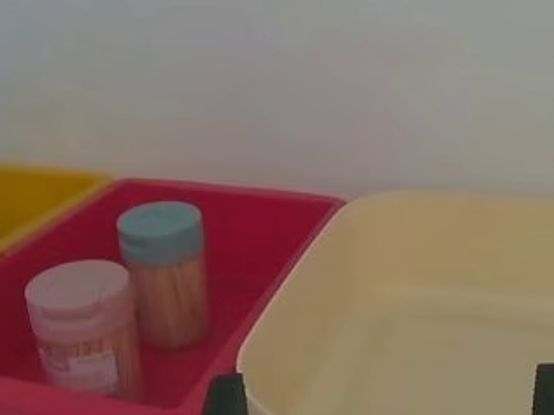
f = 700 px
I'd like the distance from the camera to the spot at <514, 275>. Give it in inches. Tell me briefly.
About 18.0 inches from the camera.
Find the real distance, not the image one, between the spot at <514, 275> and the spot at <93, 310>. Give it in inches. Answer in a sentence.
My estimate is 10.9 inches.
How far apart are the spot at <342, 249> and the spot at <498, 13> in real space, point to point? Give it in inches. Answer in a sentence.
I'd say 7.5 inches.
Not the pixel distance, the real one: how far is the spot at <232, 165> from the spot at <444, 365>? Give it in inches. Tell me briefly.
Estimated: 9.7 inches.
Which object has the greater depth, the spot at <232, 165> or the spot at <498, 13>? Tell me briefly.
Farther: the spot at <232, 165>
